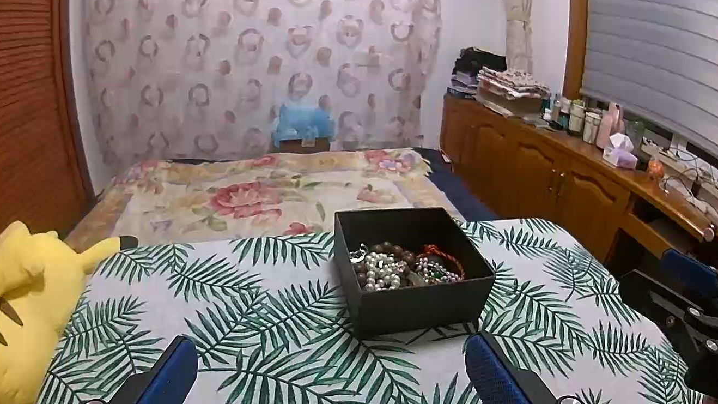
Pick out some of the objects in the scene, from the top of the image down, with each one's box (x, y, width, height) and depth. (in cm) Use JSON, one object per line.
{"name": "wooden cabinet", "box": [502, 131, 60, 89], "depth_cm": 140.3}
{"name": "bed", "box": [67, 149, 396, 101], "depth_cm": 109.9}
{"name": "wooden cabinet", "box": [553, 159, 77, 102], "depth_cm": 107.4}
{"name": "black square box", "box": [334, 208, 161, 130], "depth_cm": 27.2}

